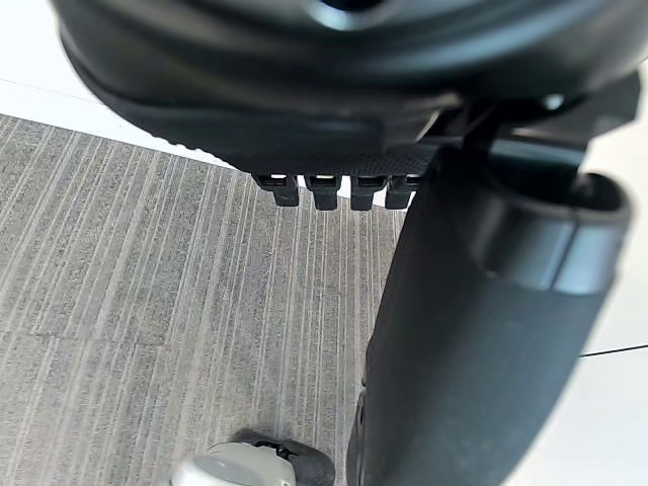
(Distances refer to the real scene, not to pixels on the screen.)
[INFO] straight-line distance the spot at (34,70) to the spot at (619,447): 113.4cm
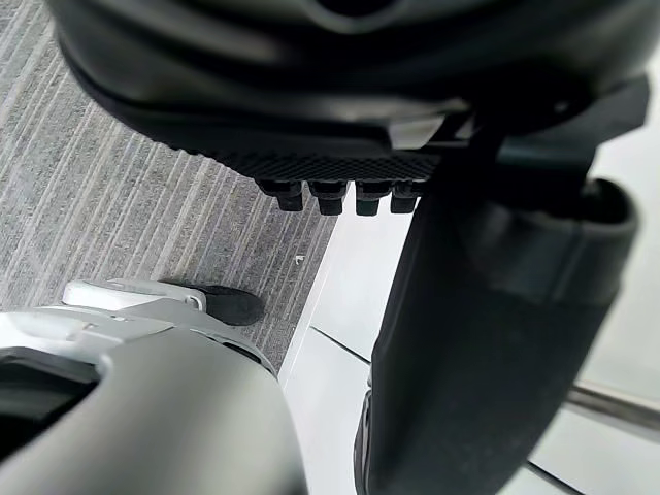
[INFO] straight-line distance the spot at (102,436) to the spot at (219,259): 56.8cm
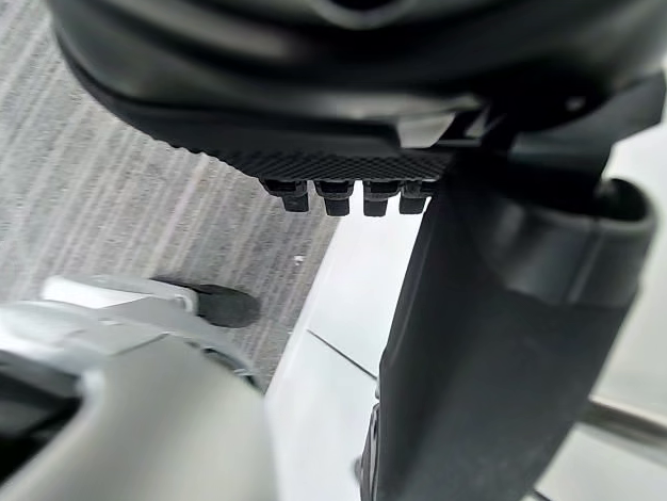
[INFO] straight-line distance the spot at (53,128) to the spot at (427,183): 69.8cm
